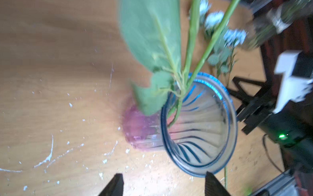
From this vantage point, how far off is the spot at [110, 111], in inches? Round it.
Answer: About 12 in
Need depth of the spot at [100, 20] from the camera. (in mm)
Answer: About 336 mm
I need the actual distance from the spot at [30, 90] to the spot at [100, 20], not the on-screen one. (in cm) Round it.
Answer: About 20 cm
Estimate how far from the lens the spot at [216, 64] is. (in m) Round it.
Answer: About 0.45 m
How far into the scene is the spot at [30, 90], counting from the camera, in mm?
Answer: About 260 mm
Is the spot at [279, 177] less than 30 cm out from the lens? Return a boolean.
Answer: False
